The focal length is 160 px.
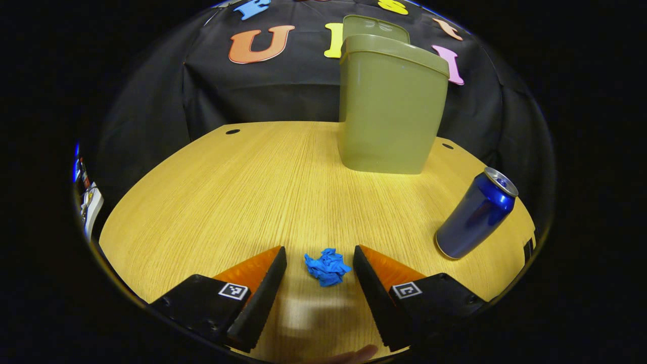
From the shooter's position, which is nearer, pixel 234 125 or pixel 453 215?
pixel 453 215

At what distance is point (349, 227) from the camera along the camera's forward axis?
18.2 cm

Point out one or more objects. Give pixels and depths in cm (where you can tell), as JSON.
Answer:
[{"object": "pop can", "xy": [475, 214]}, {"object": "garbage bin", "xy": [390, 111], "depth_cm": 20.4}]

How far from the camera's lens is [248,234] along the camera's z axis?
16.4 centimetres

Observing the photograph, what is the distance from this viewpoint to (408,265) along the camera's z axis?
0.137 m

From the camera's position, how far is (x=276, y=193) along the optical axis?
0.224 metres

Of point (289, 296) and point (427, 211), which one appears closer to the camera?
point (289, 296)

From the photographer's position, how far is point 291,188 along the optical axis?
23.4 centimetres

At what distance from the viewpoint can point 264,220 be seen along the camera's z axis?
183mm

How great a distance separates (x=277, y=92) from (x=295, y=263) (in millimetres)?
673

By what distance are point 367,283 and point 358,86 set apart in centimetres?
26.2

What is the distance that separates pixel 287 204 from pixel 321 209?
45mm

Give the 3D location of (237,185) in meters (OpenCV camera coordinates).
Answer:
(-0.132, 0.000, 0.231)

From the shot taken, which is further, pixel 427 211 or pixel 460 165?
pixel 460 165

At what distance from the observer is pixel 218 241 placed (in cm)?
14.8

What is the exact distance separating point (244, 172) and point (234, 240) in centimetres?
15.0

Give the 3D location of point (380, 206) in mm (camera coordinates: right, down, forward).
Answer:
(81, 33, 211)

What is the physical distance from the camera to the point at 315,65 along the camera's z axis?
0.481m
